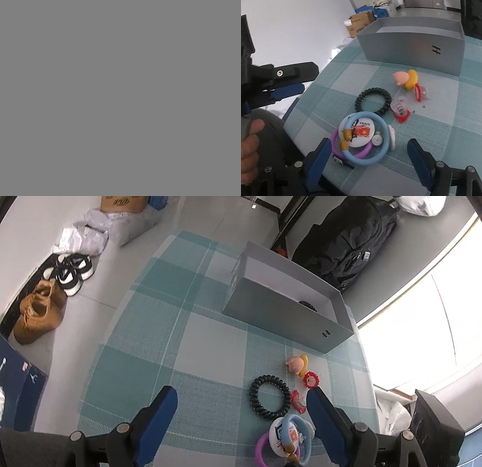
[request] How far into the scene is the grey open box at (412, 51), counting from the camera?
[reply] 15.6 cm
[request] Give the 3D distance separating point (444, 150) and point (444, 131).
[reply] 2.2 cm
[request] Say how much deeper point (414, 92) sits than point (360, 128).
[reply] 2.3 cm
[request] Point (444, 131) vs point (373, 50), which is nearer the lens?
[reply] Point (444, 131)
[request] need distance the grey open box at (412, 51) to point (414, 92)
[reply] 6.3 cm
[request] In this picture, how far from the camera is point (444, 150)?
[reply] 9.0 cm
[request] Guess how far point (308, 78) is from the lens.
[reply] 9.8 cm
